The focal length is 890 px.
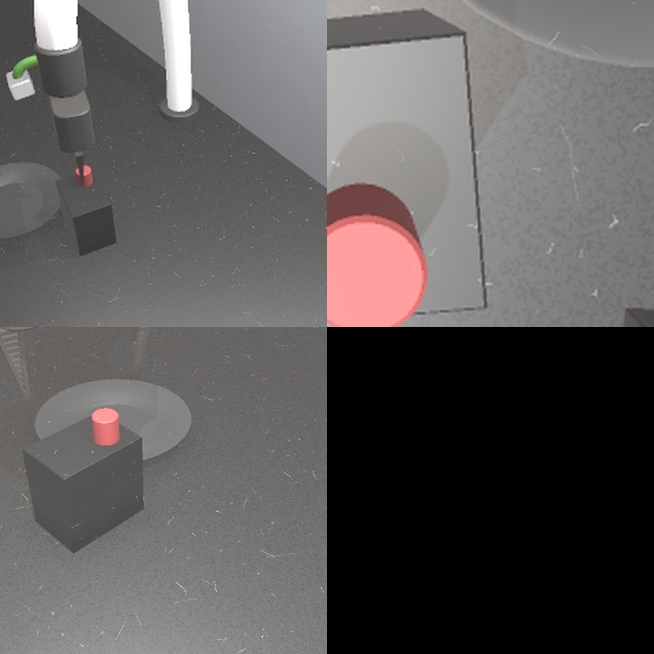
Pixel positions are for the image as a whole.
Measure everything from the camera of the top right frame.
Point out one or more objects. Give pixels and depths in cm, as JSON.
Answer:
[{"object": "cylinder", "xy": [363, 261], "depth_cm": 17.8}]

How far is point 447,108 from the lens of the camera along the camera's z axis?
0.20 metres

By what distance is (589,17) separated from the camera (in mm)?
286

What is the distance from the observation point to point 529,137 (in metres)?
0.31

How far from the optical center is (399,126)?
0.20 metres

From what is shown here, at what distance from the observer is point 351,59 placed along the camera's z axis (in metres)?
0.20

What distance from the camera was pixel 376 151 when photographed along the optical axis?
7.95 inches

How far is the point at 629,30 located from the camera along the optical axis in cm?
28.8

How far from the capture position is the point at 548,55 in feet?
0.99
